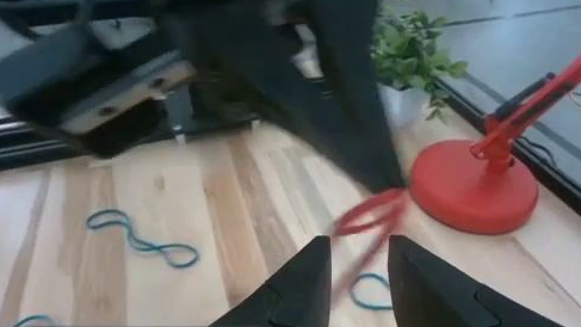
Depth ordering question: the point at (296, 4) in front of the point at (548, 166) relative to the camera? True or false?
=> True.
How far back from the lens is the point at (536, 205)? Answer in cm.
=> I'd say 40.8 cm.
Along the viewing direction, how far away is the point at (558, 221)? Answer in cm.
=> About 41.1 cm from the camera.
